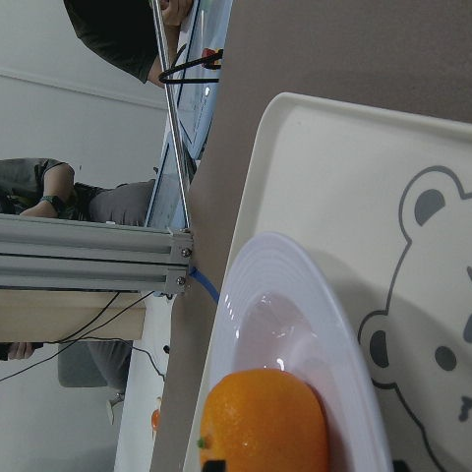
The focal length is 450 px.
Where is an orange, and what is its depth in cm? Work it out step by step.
Location: (262, 425)
Edges: (202, 420), (324, 420)
Apparent size = 324 - 202 = 122 px
Actual size ≈ 5.2 cm
Distance from the camera = focal length · actual size / apparent size = 450 · 5.2 / 122 = 19.2 cm
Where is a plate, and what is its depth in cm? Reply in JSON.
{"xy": [279, 319], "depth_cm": 25.4}
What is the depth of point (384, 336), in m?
0.211
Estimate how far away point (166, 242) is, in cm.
47.2
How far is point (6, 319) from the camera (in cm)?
104.9
